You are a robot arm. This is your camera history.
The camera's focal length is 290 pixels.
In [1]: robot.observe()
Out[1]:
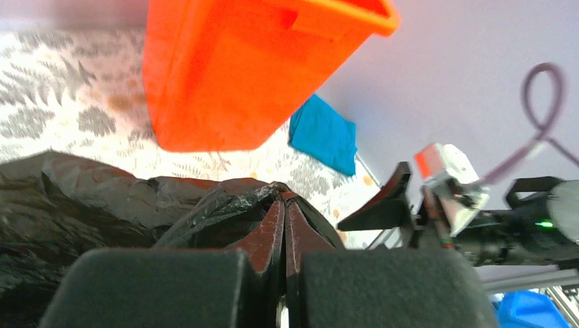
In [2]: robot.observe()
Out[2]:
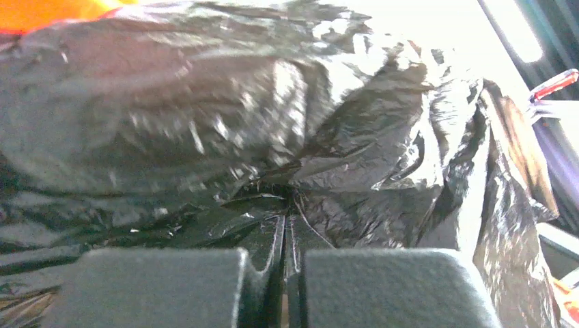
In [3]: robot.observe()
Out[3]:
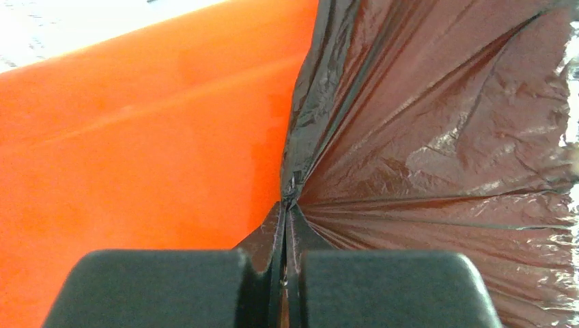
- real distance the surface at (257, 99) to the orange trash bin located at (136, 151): 72 mm.
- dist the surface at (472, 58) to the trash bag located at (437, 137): 43 mm.
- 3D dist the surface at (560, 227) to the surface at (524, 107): 67 mm.
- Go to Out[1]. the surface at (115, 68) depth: 580 mm.
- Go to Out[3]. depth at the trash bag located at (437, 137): 154 mm.
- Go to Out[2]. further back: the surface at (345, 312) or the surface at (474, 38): The surface at (474, 38).
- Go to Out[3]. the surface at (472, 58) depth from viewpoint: 149 mm.
